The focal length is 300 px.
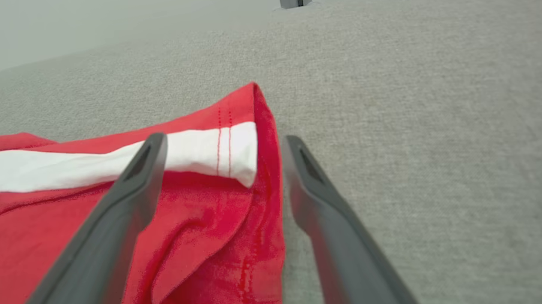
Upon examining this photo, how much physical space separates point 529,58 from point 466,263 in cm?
14.5

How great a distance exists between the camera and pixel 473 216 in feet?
0.440

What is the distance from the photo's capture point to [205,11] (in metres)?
0.611

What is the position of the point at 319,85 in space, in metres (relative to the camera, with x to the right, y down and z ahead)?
(0.033, -0.046, 0.205)

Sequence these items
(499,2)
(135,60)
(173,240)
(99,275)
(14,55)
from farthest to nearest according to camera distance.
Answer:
(14,55), (135,60), (499,2), (173,240), (99,275)

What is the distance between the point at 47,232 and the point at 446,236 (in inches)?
6.84

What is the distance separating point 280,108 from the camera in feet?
0.643

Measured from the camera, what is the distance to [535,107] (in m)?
0.165

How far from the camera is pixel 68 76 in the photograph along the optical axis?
318 mm

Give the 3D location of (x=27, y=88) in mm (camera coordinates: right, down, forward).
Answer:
(-307, -79, 323)

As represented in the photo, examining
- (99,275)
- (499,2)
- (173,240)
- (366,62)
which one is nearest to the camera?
(99,275)

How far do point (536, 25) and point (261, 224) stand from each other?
0.234m

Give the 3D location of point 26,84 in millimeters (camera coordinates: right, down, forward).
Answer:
(-321, -88, 334)

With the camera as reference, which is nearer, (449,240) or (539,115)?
(449,240)

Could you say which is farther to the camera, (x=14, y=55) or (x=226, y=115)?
(x=14, y=55)

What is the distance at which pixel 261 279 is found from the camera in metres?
0.122

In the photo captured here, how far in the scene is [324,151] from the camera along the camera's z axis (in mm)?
167

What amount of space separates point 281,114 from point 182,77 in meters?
0.110

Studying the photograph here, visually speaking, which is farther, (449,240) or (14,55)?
(14,55)

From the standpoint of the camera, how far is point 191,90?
0.231 meters

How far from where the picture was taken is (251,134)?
0.131 metres

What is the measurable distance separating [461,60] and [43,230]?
257mm

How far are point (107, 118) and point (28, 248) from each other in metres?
0.132
